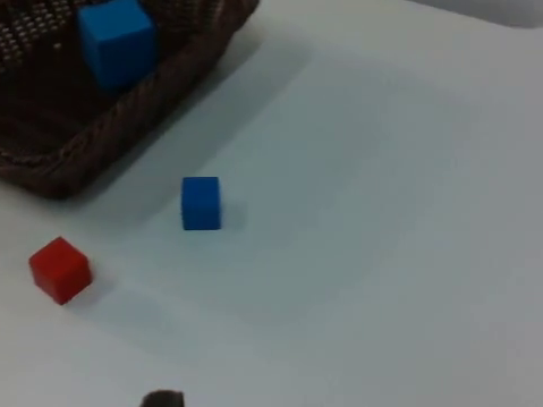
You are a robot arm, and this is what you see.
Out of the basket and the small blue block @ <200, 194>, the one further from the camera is the basket.
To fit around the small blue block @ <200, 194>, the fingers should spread 2.8 cm.
